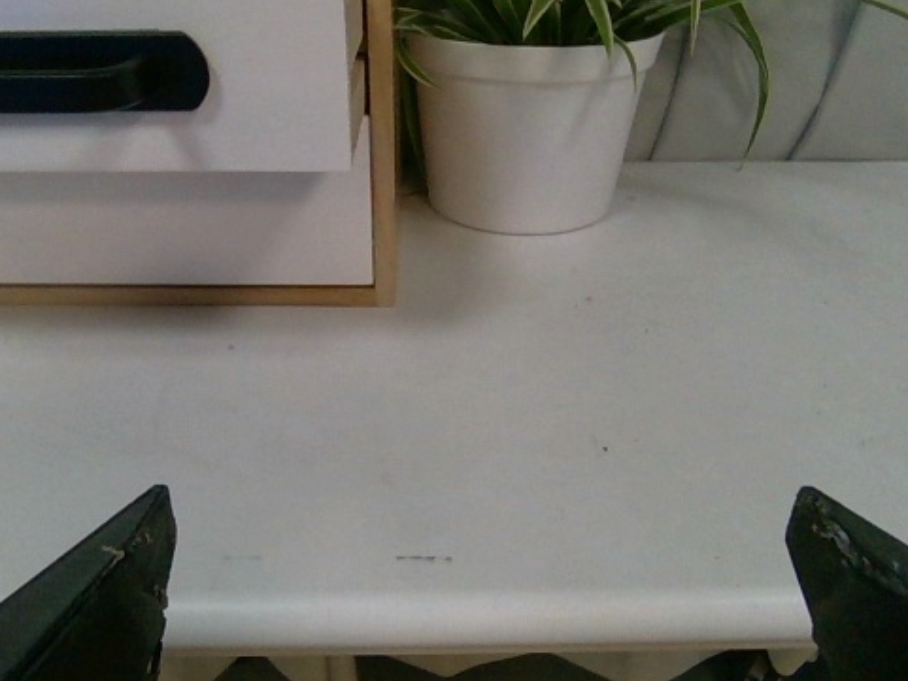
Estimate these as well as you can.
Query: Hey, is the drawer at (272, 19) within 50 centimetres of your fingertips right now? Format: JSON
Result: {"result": true}
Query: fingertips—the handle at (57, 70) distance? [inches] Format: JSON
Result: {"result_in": 9.9}
